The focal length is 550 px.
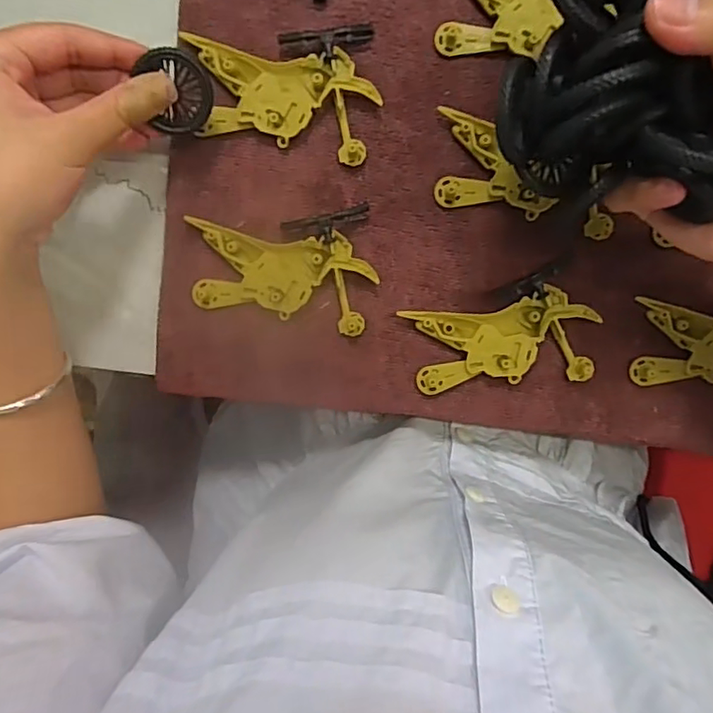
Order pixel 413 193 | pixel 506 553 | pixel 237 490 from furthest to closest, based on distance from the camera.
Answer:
pixel 237 490 → pixel 413 193 → pixel 506 553

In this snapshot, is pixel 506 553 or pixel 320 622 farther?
pixel 506 553

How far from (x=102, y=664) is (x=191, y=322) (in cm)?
17.4

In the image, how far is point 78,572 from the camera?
24.8 centimetres

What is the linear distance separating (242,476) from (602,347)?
0.277m

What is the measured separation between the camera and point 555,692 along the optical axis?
192mm

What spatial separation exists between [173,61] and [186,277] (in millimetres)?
108

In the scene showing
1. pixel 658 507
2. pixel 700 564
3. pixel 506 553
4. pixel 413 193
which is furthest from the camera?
pixel 700 564

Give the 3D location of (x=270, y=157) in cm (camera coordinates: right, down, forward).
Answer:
(-4.8, -11.0, 30.5)

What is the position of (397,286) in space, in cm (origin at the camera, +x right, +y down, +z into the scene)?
(2.3, -4.0, 31.2)

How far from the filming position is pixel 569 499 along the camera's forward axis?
0.340 m

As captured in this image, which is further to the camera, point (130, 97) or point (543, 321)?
point (543, 321)

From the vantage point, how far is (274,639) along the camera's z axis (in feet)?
0.636

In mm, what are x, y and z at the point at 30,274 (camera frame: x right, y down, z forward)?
(-153, -38, 260)

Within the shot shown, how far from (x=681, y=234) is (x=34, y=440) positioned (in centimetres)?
32.0

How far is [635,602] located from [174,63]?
0.313 m

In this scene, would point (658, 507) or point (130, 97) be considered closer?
point (130, 97)

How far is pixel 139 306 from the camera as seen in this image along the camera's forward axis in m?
0.326

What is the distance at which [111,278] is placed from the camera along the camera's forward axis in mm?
325

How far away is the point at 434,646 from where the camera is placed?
0.199 meters

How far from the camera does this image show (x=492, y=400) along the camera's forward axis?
0.319 m

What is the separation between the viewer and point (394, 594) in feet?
0.700
